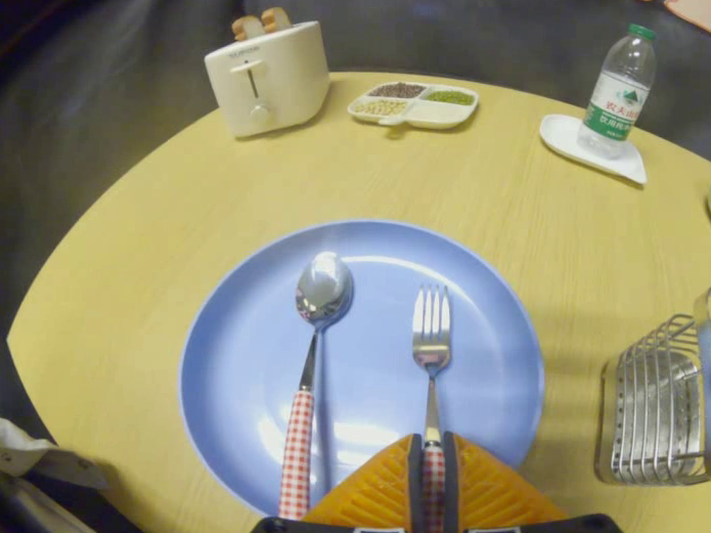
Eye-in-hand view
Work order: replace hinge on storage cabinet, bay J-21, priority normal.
Question: Identify whichever of the steel fork at pixel <431, 355> and the yellow wooden table at pixel <552, 222> lies farther from the camera.
Answer: The yellow wooden table.

Question: Need to know if the spot at pixel <410, 191> is further from the camera than the spot at pixel <247, 423>.
Answer: Yes.

Question: What's the z-distance of the steel spoon at pixel <315, 335> from the camera?
Answer: About 20.4 cm.

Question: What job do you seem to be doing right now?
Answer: I seem to be picking up the fork from the plate, or setting it down there.

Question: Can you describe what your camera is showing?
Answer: An orange-fingered gripper is at the handle of a fork on a blue plate that also holds a spoon, with a toaster, a divided dish, a water bottle and a wire basket around it on a light wooden table.

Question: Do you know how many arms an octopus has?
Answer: An octopus has eight arms.

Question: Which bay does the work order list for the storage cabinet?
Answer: The work order lists bay J-21.

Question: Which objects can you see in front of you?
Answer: Plate, spoon, fork, toaster, divided dish, bottle, white saucer, wire basket, table

Question: Which object lies further away from the lens, the spot at pixel <159, 348> or the round pale-blue plate at pixel <491, 375>?
Answer: The spot at pixel <159, 348>.

